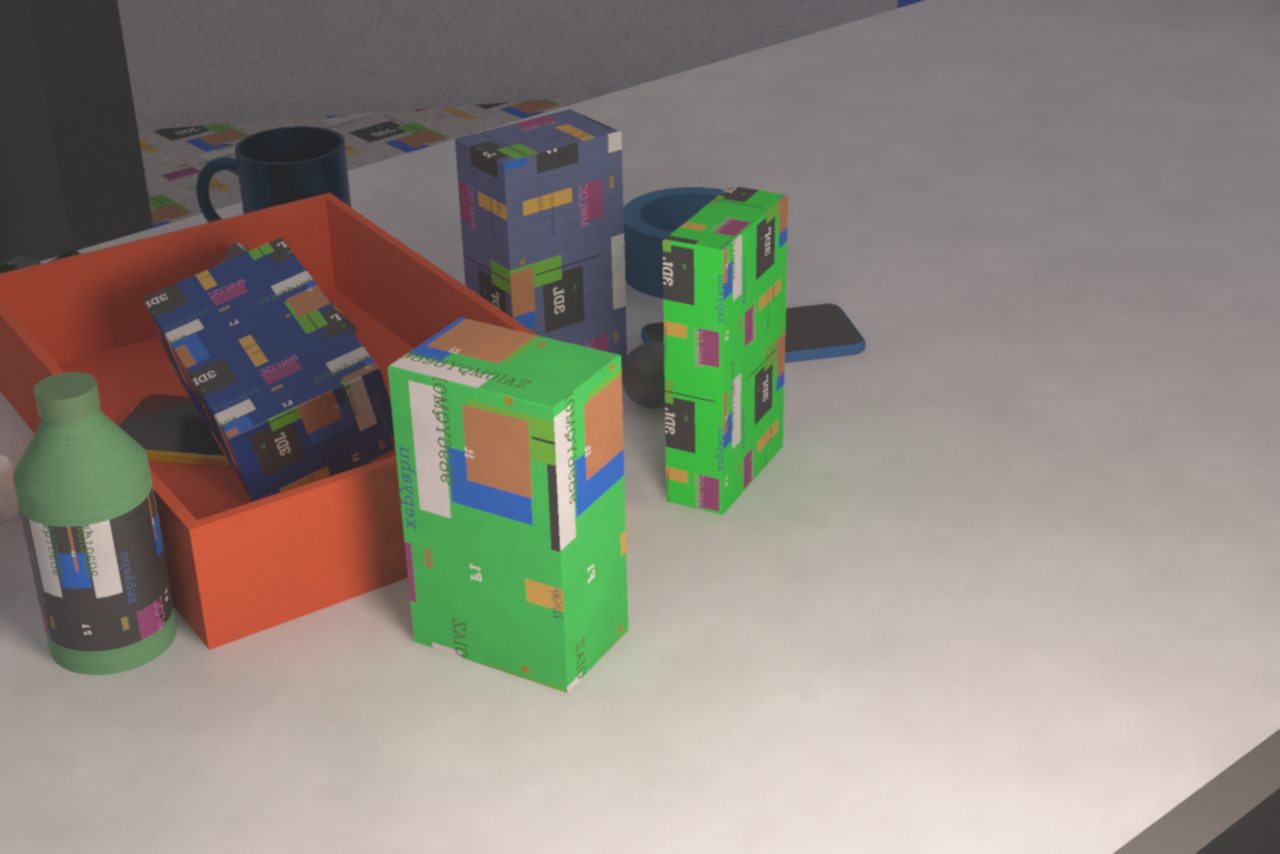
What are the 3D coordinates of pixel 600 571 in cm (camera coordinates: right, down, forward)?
(-2.0, 7.3, 93.6)

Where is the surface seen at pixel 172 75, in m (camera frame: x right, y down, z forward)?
(-1.042, -0.784, 4.113)

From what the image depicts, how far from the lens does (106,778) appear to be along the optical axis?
0.884 meters

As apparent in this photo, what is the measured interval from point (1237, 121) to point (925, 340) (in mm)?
546

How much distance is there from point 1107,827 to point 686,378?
13.80 inches

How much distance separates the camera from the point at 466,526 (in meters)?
0.918

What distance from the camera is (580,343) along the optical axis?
122.9 centimetres

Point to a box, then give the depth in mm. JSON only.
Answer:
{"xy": [547, 226], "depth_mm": 1174}

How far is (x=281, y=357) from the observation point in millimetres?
1092

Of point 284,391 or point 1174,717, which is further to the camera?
point 284,391

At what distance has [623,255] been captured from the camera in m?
1.222

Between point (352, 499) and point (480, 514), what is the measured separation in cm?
10.9

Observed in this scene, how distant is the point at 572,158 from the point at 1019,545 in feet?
1.213

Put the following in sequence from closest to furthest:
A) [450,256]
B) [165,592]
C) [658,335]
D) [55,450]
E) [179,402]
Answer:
[55,450], [165,592], [179,402], [658,335], [450,256]

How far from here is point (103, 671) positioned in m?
0.956

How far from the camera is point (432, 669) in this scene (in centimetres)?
95.5

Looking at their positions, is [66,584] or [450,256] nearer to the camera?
[66,584]

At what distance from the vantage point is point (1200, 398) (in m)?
1.197
